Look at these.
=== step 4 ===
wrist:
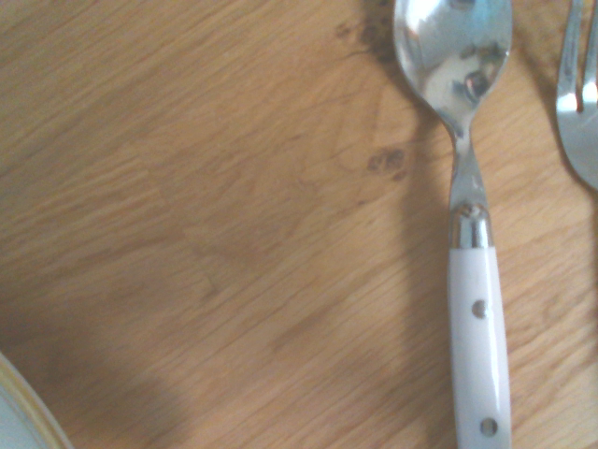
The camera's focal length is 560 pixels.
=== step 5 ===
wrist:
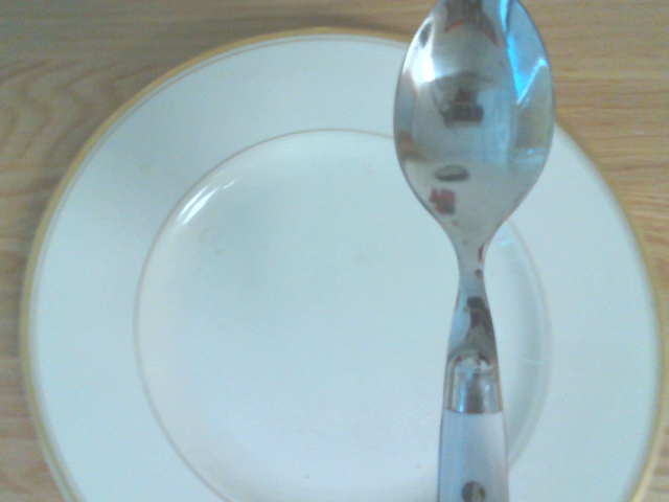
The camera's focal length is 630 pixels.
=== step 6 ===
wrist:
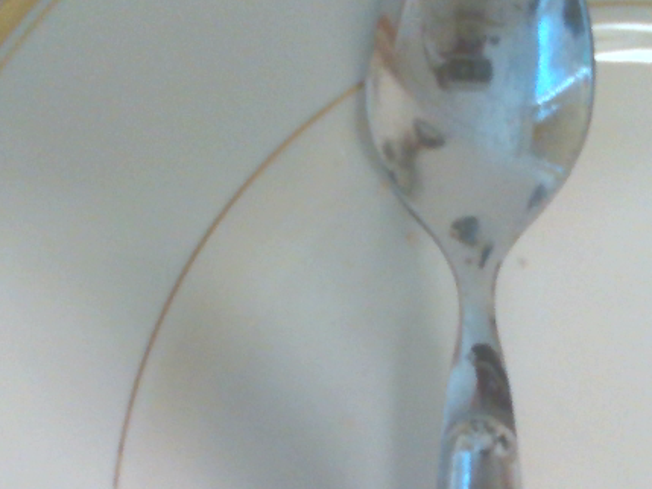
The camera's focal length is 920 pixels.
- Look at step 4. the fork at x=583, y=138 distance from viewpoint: 176 mm
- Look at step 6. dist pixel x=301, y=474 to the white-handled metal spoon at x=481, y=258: 39 mm
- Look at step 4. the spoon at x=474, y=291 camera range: 162 mm
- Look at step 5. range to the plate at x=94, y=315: 240 mm
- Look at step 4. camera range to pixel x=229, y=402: 172 mm
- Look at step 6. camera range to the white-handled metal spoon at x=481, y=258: 129 mm
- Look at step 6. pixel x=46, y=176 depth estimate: 115 mm
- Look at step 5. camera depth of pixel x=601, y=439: 250 mm
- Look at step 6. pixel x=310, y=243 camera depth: 130 mm
